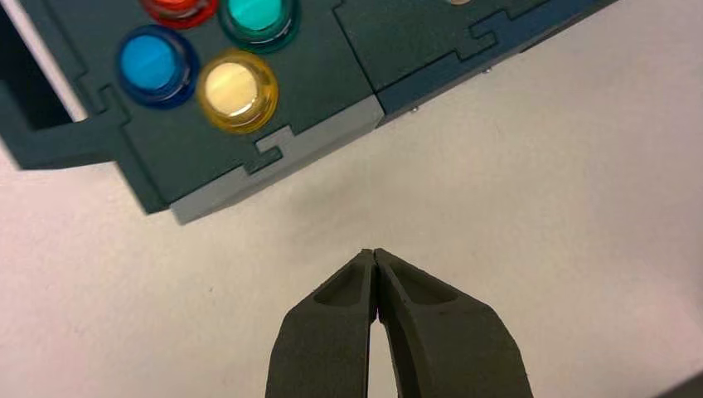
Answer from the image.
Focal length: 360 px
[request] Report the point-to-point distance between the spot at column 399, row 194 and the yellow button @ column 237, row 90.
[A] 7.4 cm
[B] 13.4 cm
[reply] B
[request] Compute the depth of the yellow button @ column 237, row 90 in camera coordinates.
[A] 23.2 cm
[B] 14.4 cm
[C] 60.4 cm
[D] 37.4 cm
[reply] B
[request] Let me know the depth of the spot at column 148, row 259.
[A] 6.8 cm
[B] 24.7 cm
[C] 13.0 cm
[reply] B
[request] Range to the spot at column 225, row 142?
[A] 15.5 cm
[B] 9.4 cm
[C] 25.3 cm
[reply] A
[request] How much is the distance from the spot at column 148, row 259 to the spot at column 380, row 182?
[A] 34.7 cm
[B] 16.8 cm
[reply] B
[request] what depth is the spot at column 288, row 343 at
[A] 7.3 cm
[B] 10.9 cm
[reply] A
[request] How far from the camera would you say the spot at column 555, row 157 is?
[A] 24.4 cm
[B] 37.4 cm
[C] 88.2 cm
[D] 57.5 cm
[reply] A
